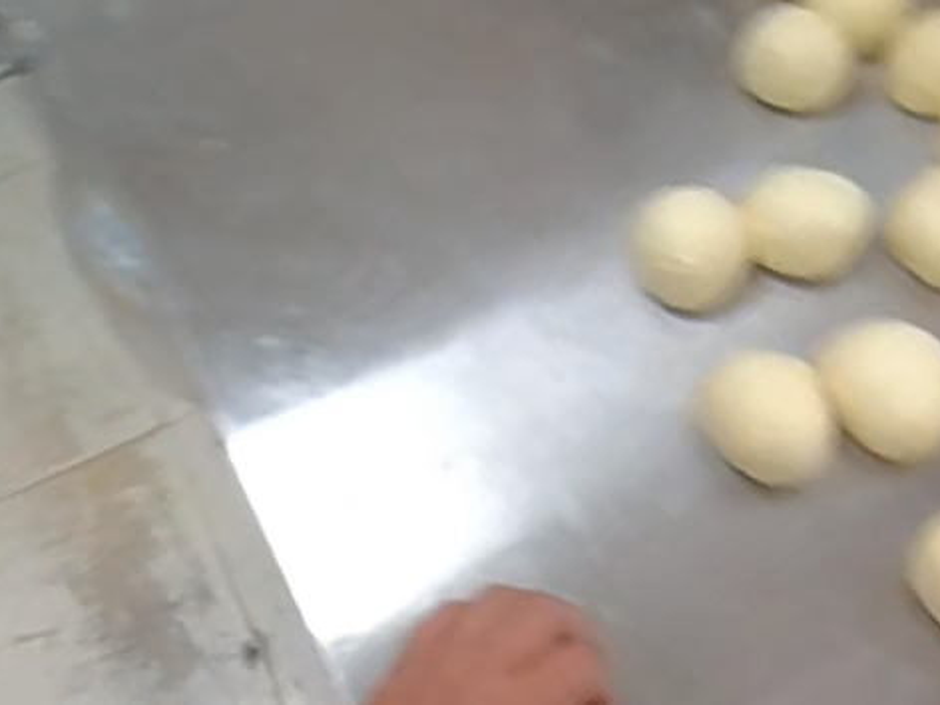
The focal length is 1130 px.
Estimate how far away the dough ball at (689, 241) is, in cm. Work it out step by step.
Endpoints: (689, 185), (689, 313)
Real size ~ 6.4 cm
Apparent size = 313 - 185 = 128 px
Depth = focal length * real size / apparent size = 1130 * 6.4 / 128 = 56.5 cm
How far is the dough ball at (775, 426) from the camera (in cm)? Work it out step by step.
Endpoints: (696, 420), (835, 420)
Real size ~ 6.3 cm
Apparent size = 835 - 696 = 139 px
Depth = focal length * real size / apparent size = 1130 * 6.3 / 139 = 51.2 cm
